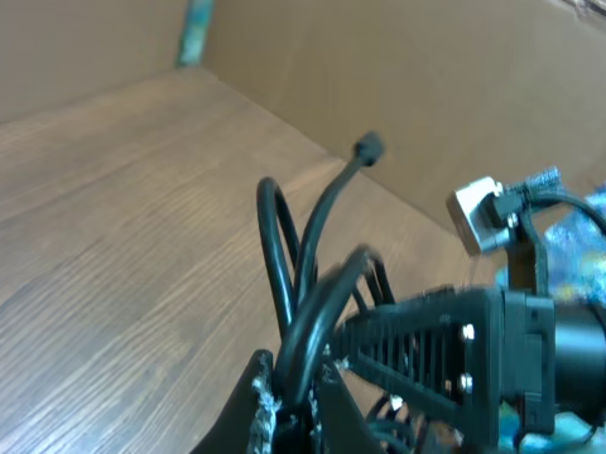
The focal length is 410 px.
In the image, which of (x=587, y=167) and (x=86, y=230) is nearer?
(x=86, y=230)

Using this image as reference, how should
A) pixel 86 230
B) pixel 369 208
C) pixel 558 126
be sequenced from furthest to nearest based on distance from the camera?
pixel 369 208 → pixel 558 126 → pixel 86 230

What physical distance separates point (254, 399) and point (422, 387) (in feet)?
0.470

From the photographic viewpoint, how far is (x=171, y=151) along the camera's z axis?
0.714m

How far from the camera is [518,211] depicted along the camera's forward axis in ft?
0.749

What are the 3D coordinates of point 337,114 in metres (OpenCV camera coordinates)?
(0.071, -0.233, 0.847)

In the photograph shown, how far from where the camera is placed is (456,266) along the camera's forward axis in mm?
797

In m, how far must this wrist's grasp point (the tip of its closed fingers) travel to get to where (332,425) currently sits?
0.033

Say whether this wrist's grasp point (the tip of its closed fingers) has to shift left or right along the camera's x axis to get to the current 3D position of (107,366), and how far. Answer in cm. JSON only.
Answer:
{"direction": "left", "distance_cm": 21.2}

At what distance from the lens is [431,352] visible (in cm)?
19.1

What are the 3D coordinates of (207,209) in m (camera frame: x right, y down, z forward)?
(-0.153, -0.027, 0.656)

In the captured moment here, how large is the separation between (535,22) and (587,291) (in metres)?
0.483

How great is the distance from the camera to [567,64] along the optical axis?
613 mm

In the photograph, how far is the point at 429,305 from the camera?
19.3cm

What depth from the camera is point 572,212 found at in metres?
0.704

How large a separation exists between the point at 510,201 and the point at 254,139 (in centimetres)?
66.2

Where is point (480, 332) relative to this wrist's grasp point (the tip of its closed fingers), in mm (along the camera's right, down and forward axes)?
(79, 12, 85)

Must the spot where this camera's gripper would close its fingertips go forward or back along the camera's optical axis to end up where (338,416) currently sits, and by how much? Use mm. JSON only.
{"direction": "back", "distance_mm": 29}

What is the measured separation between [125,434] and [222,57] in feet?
2.551

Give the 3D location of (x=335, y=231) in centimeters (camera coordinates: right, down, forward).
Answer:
(5.7, 0.8, 73.4)

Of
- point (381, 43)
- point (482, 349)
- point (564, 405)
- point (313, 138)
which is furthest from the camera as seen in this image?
point (313, 138)

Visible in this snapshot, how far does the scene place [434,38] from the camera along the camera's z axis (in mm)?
686

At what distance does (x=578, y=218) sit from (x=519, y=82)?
0.259m

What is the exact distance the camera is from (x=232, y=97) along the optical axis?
911 millimetres

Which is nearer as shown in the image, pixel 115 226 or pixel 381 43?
pixel 115 226

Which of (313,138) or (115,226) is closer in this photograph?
(115,226)

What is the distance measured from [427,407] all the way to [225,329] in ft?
1.247
